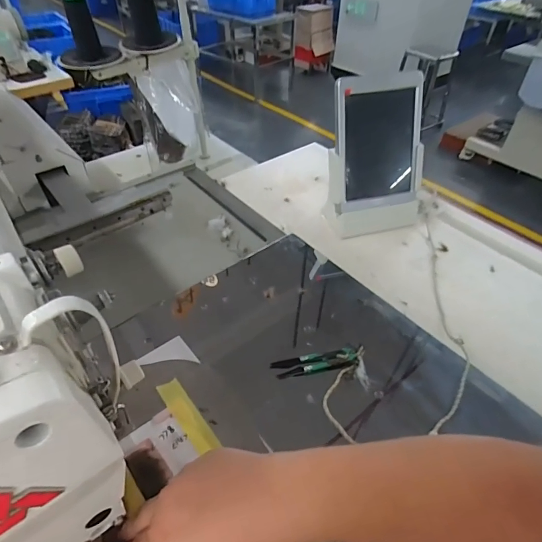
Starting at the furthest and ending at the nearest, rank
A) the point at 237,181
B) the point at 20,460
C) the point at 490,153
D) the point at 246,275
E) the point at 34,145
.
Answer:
the point at 490,153
the point at 237,181
the point at 34,145
the point at 246,275
the point at 20,460

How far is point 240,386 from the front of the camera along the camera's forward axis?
0.452 meters

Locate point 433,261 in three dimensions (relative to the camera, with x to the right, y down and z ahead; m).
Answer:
(0.272, -0.016, 0.638)

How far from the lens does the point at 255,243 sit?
25.51 inches

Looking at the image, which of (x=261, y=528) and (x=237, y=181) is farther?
(x=237, y=181)

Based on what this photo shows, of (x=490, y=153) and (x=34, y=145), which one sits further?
(x=490, y=153)

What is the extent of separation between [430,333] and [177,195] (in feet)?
1.599

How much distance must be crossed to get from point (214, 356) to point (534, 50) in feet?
7.949

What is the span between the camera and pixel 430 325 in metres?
0.538

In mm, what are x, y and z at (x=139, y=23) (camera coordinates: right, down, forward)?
(-272, -513, 788)

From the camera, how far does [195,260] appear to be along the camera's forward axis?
0.615 m

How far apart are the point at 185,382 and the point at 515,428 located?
0.377m

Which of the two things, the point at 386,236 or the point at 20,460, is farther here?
the point at 386,236

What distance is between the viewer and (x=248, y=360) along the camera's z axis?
1.563 feet

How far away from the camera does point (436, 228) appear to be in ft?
2.296

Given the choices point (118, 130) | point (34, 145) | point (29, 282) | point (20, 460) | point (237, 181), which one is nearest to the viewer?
point (20, 460)

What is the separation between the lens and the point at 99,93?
64.18 inches

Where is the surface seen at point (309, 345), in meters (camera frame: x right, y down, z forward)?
(0.050, 0.097, 0.490)

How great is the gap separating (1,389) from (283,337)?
0.360 metres

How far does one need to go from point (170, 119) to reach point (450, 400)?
824mm

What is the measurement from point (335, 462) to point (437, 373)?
0.728ft

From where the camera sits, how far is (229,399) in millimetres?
439

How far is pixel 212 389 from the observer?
447 millimetres
